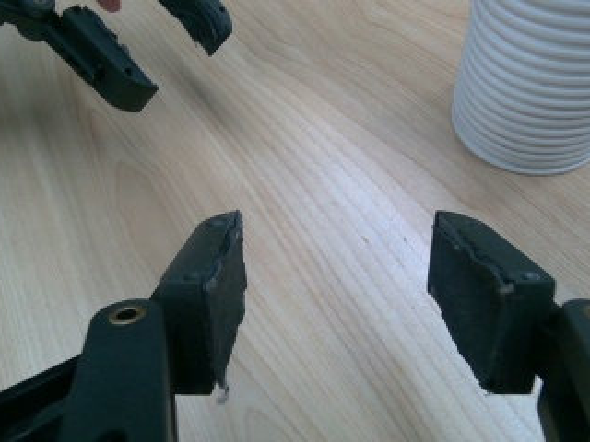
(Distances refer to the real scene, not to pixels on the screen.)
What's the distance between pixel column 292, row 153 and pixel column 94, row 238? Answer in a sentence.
The estimated distance from pixel column 94, row 238 to pixel column 292, row 153 is 0.113 meters.
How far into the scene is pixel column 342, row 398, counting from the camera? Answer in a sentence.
The distance from the camera to pixel column 342, row 398 is 0.151 meters.
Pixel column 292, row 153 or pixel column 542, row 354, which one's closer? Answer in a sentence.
Between pixel column 542, row 354 and pixel column 292, row 153, the one more in the foreground is pixel column 542, row 354.
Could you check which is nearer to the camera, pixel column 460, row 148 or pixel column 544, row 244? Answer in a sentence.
Of pixel column 460, row 148 and pixel column 544, row 244, the camera is closer to pixel column 544, row 244.
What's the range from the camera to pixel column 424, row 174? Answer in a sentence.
The camera sees pixel column 424, row 174 at a depth of 0.191 meters.
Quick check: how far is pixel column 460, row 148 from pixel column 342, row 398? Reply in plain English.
Straight-line distance, pixel column 460, row 148 to pixel column 342, row 398: 0.128 meters.
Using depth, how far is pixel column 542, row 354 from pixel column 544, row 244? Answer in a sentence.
Taking depth into account, pixel column 542, row 354 and pixel column 544, row 244 are 0.111 meters apart.
